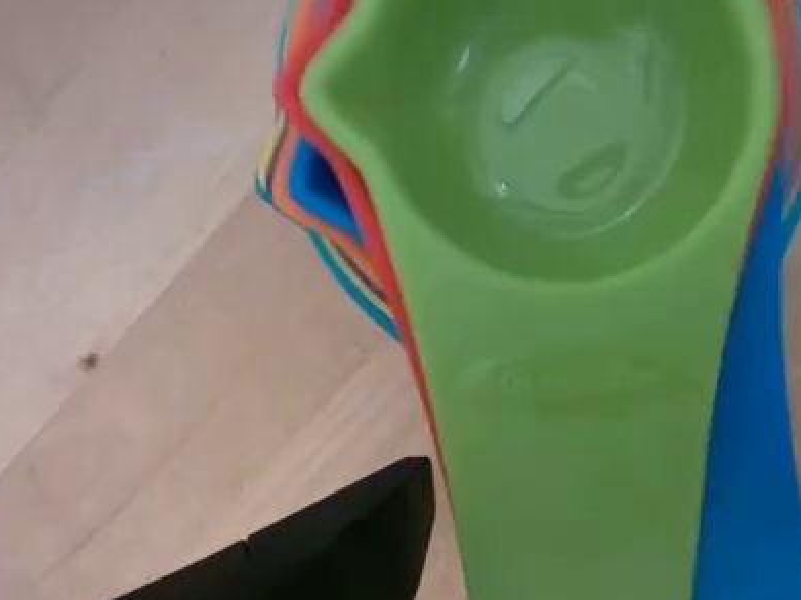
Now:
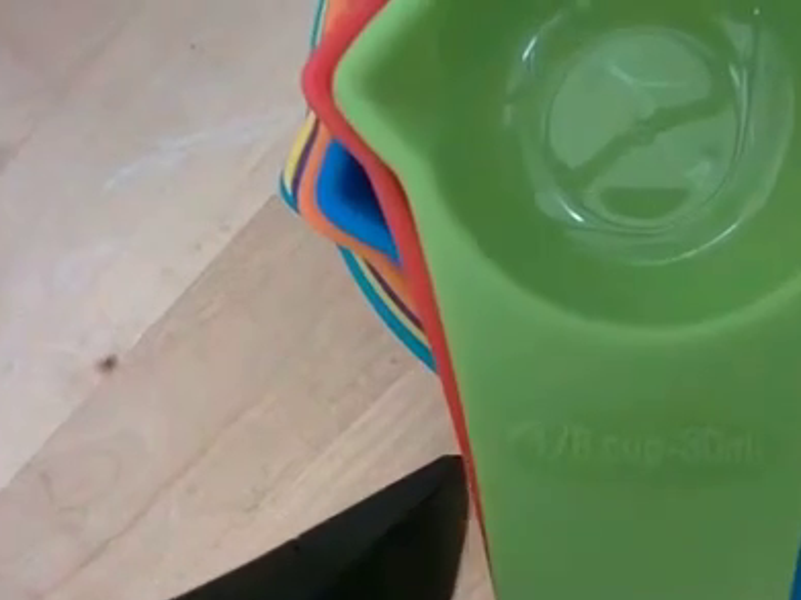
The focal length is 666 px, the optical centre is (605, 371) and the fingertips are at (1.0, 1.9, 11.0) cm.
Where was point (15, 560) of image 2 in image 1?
[6, 550]
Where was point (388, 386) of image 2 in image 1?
[356, 369]
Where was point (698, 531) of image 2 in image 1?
[619, 451]
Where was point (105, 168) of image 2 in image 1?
[84, 179]
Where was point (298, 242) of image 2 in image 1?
[265, 243]
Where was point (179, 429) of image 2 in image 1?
[161, 419]
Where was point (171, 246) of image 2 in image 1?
[148, 250]
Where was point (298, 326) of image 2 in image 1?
[269, 319]
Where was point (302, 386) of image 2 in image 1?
[275, 373]
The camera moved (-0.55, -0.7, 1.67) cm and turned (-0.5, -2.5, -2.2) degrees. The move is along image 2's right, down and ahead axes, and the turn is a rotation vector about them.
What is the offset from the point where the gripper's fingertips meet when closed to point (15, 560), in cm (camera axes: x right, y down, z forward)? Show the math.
Same point in image 1: (6, 550)
Lens distortion: small
Corrected for the turn = (6, 550) rotated by (0.5, 2.5, 2.2) degrees = (52, 516)
Parallax in y = 516 - 560 = -44 px
Pixels from centre = 516 - 371 = 145 px
Depth = (focal length * move down - pixels from centre * move ahead) / parallax = (666 * (-0.7) - 145 * 1.67) / (-44) = (-466.2 - 242.15) / (-44) = -708.35 / (-44) = 16.1 cm
Right of the camera: about -14.5 cm
Down from the camera: about 4.6 cm
Offset = (right, down, depth) - fingertips = (-14.5, 4.6, 16.1) - (1.0, 1.9, 11.0) = (-15.5, 2.7, 5.1) cm
Between the fingers? no
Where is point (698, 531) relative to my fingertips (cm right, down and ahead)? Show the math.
Same point in image 1: (619, 451)
Lens distortion: small
Corrected for the turn = (619, 451) rotated by (0.5, 2.5, 2.2) degrees = (645, 446)
Parallax in y = 446 - 531 = -85 px
Pixels from centre = 446 - 371 = 75 px
Depth = (focal length * move down - pixels from centre * move ahead) / parallax = (666 * (-0.7) - 75 * 1.67) / (-85) = (-466.2 - 125.25) / (-85) = -591.45 / (-85) = 7.0 cm
Right of the camera = (x - centre x) * depth / focal length = (698 - 605) * 7.0 / 666 = 1.0 cm
Down from the camera = (y - centre y) * depth / focal length = (531 - 371) * 7.0 / 666 = 1.7 cm
Offset = (right, down, depth) - fingertips = (1.0, 1.7, 7.0) - (1.0, 1.9, 11.0) = (0.0, -0.2, -4.0) cm
Between the fingers? maybe
